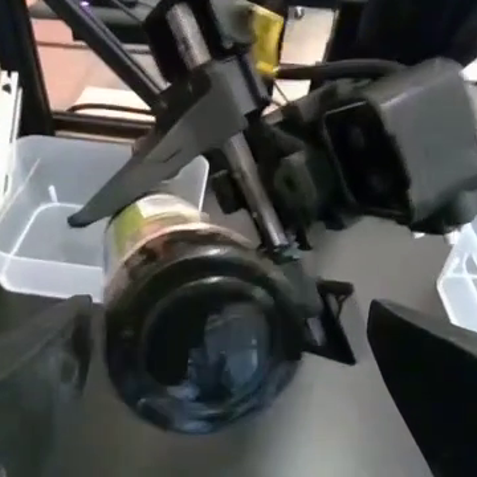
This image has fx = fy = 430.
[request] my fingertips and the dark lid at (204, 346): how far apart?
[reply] 1.7 centimetres
